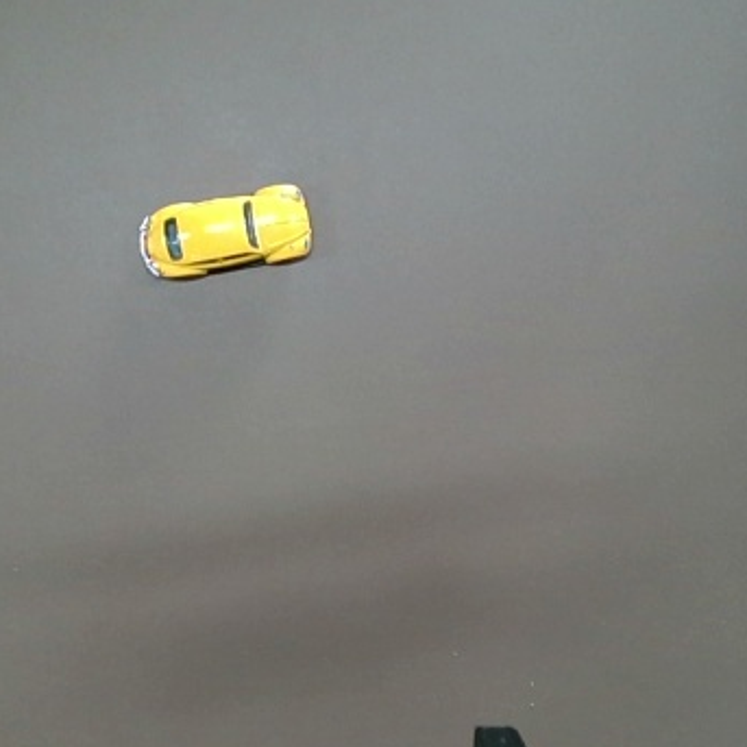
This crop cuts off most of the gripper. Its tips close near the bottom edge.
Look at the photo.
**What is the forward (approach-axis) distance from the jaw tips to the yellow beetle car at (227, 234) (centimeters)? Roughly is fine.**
Estimated 38 cm.

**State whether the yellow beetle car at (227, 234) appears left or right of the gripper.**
The answer is left.

